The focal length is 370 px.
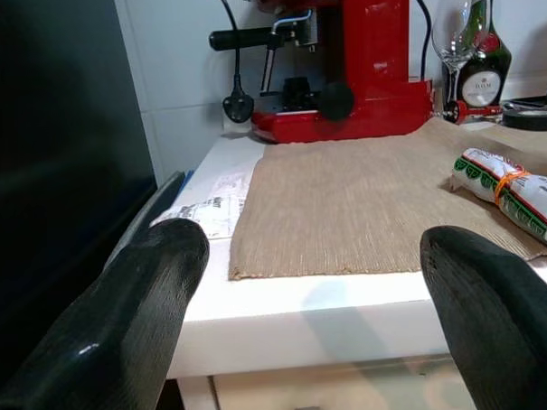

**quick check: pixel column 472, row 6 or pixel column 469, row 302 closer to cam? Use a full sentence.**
Checking pixel column 472, row 6 against pixel column 469, row 302, the one with less depth is pixel column 469, row 302.

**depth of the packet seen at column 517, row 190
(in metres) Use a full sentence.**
Measured from the camera, the packet seen at column 517, row 190 is 0.213 meters away.

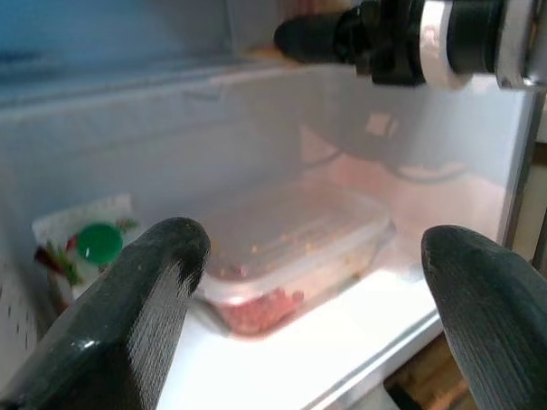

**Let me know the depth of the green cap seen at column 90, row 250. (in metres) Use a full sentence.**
The green cap seen at column 90, row 250 lies at roughly 0.246 meters from the camera.

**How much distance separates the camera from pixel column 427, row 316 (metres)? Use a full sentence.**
The distance from the camera to pixel column 427, row 316 is 0.292 meters.

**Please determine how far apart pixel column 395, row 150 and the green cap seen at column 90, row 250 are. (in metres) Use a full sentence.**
A straight line from pixel column 395, row 150 to the green cap seen at column 90, row 250 would be 0.296 meters long.

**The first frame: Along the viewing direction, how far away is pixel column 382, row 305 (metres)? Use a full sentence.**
Along the camera's viewing axis, pixel column 382, row 305 is 0.177 meters out.

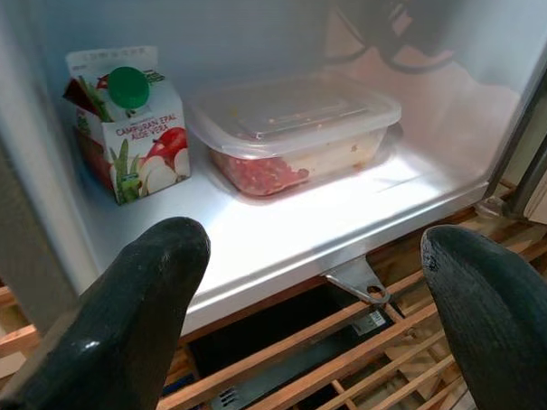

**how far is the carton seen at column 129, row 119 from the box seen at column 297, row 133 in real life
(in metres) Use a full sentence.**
The segment joining the box seen at column 297, row 133 and the carton seen at column 129, row 119 has a length of 0.121 meters.

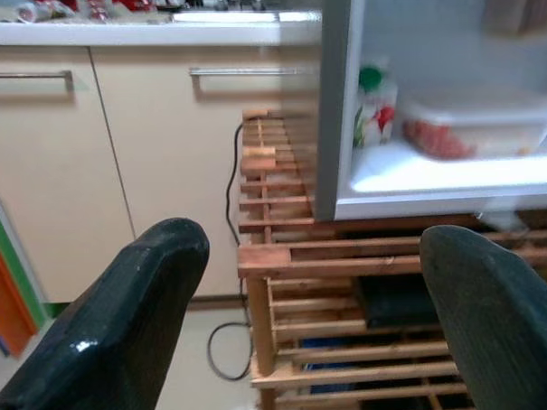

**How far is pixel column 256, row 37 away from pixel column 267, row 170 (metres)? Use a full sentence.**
The vector from pixel column 256, row 37 to pixel column 267, row 170 has a length of 0.318 meters.

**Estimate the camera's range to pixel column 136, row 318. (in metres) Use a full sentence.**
From the lens, pixel column 136, row 318 is about 0.063 meters away.

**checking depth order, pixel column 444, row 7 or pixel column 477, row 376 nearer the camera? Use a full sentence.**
Between pixel column 444, row 7 and pixel column 477, row 376, the one that comes first in depth is pixel column 477, row 376.

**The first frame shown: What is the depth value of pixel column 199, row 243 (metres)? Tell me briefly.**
The scene depth at pixel column 199, row 243 is 0.098 meters.

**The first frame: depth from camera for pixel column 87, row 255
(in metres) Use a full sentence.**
The estimated depth of pixel column 87, row 255 from the camera is 0.406 meters.

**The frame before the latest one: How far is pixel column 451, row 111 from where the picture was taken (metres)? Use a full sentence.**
The distance from the camera to pixel column 451, row 111 is 0.367 meters.

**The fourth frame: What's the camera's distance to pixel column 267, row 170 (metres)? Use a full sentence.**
From where the picture was taken, pixel column 267, row 170 is about 0.522 meters away.

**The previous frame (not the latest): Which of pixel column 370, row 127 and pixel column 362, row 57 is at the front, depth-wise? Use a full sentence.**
Comparing pixel column 370, row 127 with pixel column 362, row 57, the nearer to the camera is pixel column 370, row 127.

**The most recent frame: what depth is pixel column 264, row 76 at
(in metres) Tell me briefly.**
Pixel column 264, row 76 is at a depth of 0.733 meters.

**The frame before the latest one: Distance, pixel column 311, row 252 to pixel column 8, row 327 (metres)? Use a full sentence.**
As the crow flies, pixel column 311, row 252 to pixel column 8, row 327 is 0.212 meters.

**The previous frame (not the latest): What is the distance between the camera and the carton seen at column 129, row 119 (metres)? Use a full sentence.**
From the look of it, the carton seen at column 129, row 119 is 0.260 meters from the camera.

